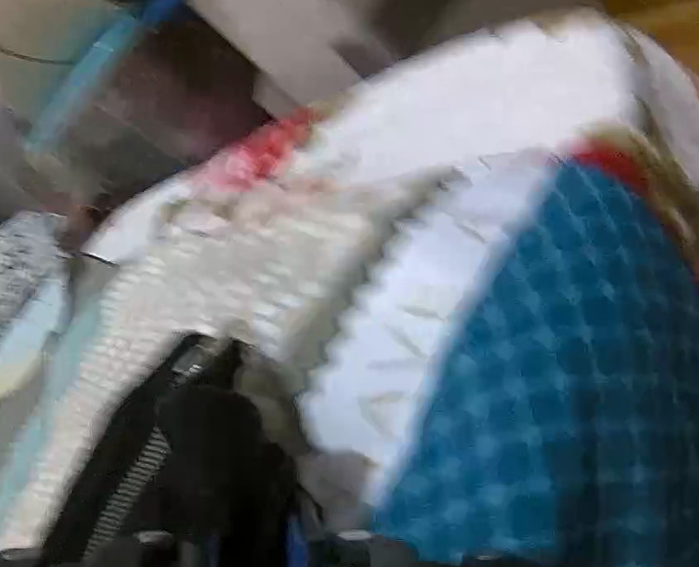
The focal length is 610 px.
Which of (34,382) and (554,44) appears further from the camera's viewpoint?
(34,382)

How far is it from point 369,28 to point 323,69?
0.205ft

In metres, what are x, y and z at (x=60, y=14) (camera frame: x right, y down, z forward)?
(-0.260, -0.267, 0.503)

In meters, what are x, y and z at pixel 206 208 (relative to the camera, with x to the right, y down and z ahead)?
(-0.100, -0.054, 0.429)

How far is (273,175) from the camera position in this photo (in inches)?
14.85

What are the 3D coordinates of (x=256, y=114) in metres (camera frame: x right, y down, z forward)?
(-0.086, -0.166, 0.582)

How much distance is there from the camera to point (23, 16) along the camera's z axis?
0.519 m

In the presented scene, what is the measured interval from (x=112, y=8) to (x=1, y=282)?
0.392m

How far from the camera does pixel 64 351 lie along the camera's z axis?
1.588ft

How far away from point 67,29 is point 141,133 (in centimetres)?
14.2

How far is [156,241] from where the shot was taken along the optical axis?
0.450 meters

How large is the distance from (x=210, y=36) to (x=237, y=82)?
0.178 feet

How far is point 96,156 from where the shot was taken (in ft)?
2.311

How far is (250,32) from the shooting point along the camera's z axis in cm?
43.1

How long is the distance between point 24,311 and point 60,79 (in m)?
0.276

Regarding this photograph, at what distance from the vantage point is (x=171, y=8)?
44.9cm

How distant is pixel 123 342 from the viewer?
1.243 feet

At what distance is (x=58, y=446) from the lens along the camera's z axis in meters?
0.375

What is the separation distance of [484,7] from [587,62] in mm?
276
